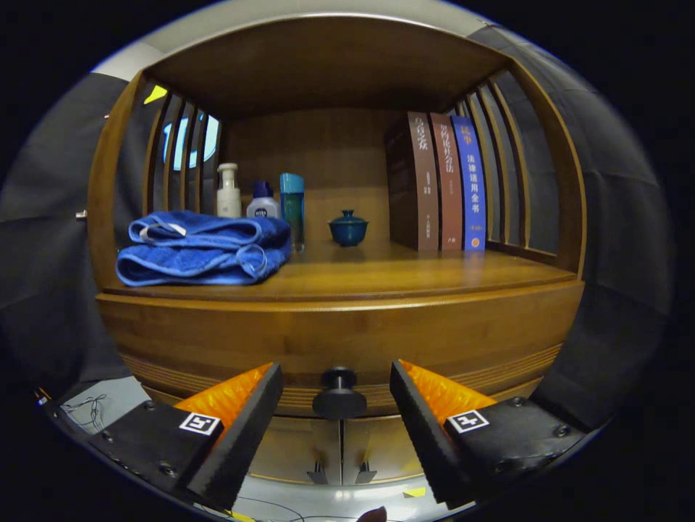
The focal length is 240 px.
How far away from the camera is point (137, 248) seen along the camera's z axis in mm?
168

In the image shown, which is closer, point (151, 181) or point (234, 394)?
point (234, 394)

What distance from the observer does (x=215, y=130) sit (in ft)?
1.354

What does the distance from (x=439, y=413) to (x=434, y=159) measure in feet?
1.192

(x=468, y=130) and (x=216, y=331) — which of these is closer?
(x=216, y=331)

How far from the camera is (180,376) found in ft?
0.492

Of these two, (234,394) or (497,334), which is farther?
(497,334)

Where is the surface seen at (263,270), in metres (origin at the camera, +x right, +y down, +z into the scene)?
(-0.071, 0.009, 0.193)

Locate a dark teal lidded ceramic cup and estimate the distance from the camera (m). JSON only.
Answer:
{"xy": [347, 228], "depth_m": 0.381}

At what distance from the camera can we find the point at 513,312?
0.153 m

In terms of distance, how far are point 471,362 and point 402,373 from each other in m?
0.082

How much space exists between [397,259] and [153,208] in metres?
0.377

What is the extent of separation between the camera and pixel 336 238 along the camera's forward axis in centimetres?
39.7

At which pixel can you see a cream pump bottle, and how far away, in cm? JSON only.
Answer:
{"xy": [228, 191], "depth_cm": 35.4}

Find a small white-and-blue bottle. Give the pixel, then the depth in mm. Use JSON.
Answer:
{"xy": [262, 202], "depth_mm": 377}

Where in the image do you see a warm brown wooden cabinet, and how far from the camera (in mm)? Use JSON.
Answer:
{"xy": [337, 326], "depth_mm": 149}

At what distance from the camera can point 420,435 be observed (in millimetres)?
69

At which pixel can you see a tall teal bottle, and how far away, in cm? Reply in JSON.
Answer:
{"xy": [293, 207], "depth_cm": 35.8}

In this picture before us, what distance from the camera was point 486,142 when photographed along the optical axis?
12.82 inches

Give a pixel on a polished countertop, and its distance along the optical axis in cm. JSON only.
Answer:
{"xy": [418, 272], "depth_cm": 22.2}

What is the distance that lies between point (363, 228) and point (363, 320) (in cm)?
26.4

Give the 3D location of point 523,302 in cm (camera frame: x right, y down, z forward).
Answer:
(14.5, 3.7, 15.1)

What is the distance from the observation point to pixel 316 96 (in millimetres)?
378
